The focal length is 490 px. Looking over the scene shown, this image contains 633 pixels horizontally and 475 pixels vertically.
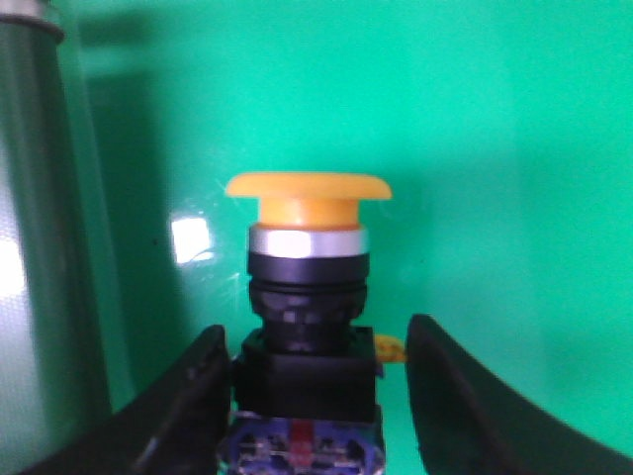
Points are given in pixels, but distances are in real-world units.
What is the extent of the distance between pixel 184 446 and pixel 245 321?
114 mm

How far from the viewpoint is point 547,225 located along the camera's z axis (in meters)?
0.192

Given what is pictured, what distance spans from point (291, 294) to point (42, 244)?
0.199 feet

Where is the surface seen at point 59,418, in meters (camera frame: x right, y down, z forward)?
(-0.058, 0.044, 0.113)

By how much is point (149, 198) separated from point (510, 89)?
0.467ft

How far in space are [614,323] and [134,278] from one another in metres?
0.186

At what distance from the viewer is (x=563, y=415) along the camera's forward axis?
0.193 m

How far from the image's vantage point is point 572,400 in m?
0.194

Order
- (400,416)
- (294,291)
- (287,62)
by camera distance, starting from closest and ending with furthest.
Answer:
1. (400,416)
2. (294,291)
3. (287,62)

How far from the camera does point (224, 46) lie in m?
0.180

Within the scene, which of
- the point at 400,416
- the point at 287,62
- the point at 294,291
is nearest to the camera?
the point at 400,416

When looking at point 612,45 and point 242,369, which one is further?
point 612,45

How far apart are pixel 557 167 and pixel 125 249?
0.547ft

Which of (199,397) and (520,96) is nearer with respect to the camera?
(199,397)

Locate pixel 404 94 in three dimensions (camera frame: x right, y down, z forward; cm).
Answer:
(3.5, -5.0, 18.7)

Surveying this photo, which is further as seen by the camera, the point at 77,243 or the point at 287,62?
the point at 287,62

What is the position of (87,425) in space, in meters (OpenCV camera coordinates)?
(-0.054, 0.047, 0.117)

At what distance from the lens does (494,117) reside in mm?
189

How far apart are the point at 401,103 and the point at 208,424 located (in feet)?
0.476

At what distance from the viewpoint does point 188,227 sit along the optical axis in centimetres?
17.9

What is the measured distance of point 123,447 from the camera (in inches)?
2.72

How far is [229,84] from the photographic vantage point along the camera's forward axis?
0.180 metres

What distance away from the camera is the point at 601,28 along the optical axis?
190 millimetres
